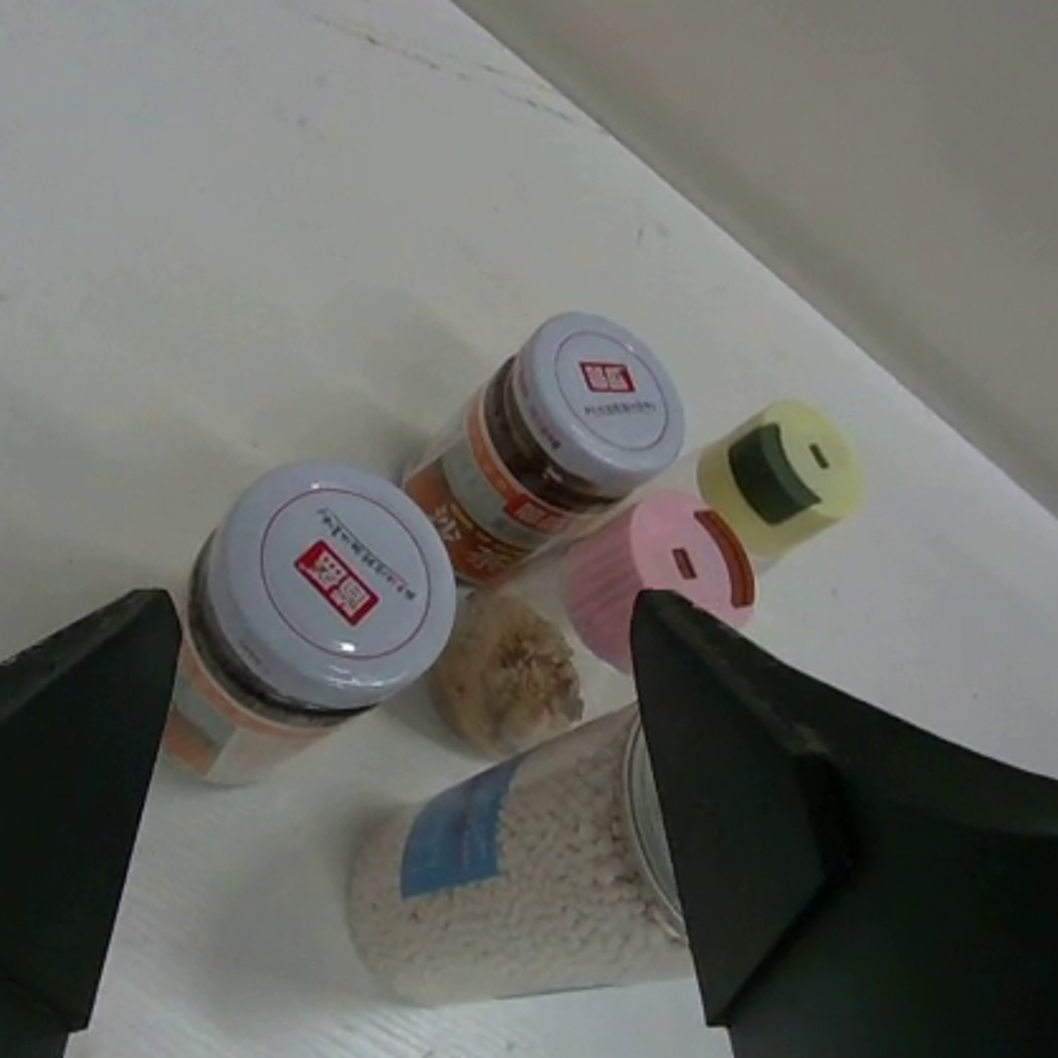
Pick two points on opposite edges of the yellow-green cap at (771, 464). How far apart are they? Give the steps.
Actual size ≈ 4.3 cm
Opposite edges: (745, 425), (817, 532)
Size in the image = √((817 − 745)² + (532 − 425)²) = 129 px
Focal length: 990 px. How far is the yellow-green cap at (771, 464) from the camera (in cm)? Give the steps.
Distance = focal length × actual size / size in the image = 990 × 4.3 / 129 = 33.0 cm
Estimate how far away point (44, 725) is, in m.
0.103
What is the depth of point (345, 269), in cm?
42.1
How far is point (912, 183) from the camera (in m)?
0.559
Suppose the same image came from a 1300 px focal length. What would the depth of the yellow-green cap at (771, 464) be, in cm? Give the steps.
Distance = focal length × actual size / size in the image = 1300 × 4.3 / 129 = 43.3 cm
